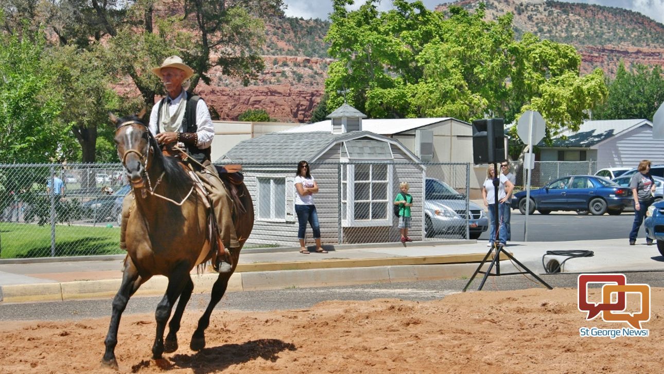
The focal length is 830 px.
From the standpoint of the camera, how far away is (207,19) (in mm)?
54906

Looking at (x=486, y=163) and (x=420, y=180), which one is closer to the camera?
(x=486, y=163)

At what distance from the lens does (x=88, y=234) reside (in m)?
20.3

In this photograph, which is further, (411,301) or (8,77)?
(8,77)

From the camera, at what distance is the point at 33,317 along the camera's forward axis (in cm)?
1097

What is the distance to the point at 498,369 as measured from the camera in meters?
7.27

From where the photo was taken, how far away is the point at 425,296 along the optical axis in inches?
513

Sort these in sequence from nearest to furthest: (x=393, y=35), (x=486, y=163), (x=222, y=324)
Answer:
1. (x=222, y=324)
2. (x=486, y=163)
3. (x=393, y=35)

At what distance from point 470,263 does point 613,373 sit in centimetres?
1007

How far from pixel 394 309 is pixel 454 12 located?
170ft

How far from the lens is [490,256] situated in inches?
672

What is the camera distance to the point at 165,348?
7.96 metres

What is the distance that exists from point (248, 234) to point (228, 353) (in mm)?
1628

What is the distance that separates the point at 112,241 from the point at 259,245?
3.92m

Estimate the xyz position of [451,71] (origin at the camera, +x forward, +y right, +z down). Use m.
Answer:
(49.88, 7.19, -6.97)

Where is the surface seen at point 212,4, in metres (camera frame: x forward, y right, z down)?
(55.41, -7.99, -12.20)

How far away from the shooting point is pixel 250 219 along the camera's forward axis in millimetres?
9367

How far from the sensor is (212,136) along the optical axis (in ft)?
27.7

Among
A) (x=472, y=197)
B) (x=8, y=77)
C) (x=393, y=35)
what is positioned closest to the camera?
(x=8, y=77)

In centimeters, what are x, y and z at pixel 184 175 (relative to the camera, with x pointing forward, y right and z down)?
(771, -138, -11)

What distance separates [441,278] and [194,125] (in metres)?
8.57

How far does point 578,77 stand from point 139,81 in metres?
26.6
